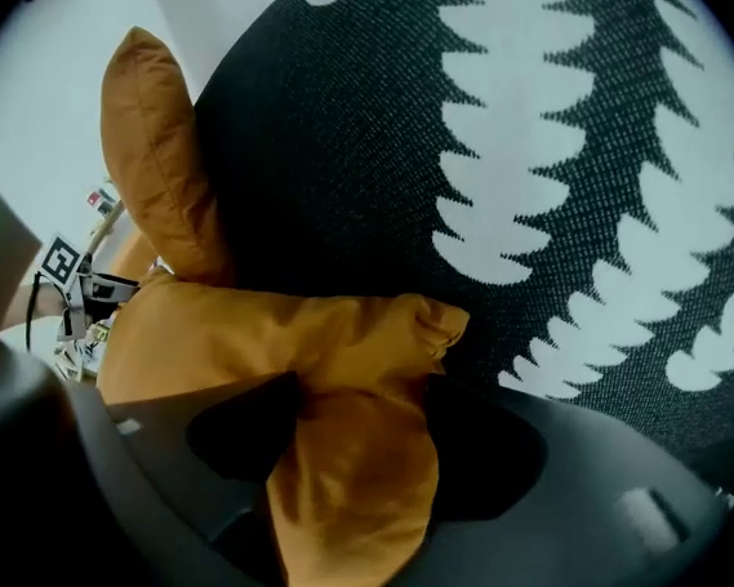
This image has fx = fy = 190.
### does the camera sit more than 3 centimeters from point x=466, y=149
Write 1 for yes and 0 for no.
1

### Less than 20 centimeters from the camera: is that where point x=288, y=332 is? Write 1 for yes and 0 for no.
1

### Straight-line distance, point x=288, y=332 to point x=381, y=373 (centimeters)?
5.0 centimeters or so.

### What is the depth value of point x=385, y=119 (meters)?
Somewhere near 0.062 meters.

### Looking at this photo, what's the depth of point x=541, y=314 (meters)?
Maybe 0.073 meters.

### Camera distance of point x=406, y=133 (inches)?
2.4 inches.

